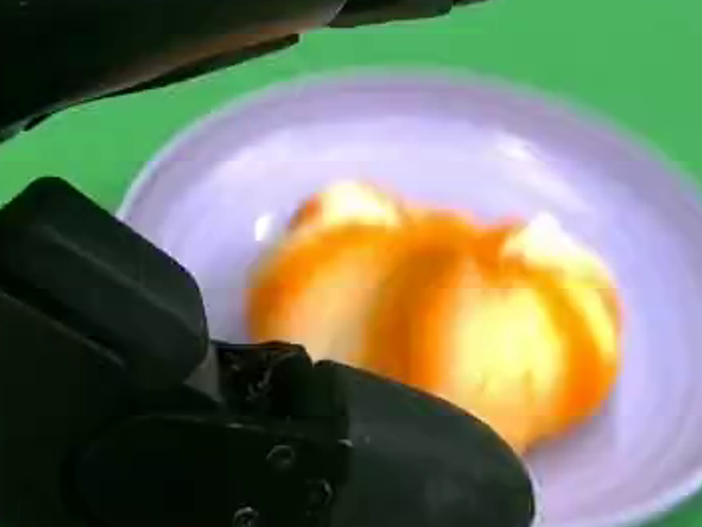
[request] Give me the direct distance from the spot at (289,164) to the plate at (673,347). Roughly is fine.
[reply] About 15 cm apart.
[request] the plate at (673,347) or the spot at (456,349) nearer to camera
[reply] The spot at (456,349) is nearer the lens.
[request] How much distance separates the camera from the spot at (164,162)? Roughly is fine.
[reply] Looks like 26 cm.
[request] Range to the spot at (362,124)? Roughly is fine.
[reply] It's about 31 cm away.
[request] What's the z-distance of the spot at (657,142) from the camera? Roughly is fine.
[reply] The depth is 33 cm.
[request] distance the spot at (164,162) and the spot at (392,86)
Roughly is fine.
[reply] About 10 cm apart.
